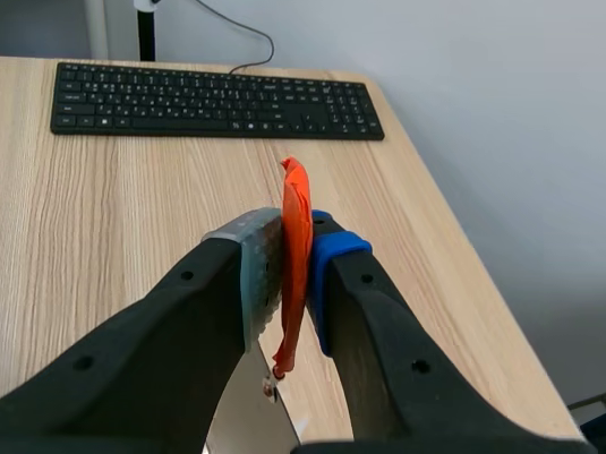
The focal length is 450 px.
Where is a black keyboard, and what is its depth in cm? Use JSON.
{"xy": [101, 100], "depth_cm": 52.3}
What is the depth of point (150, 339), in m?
0.069
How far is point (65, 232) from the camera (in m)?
0.421
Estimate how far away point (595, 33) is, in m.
0.562
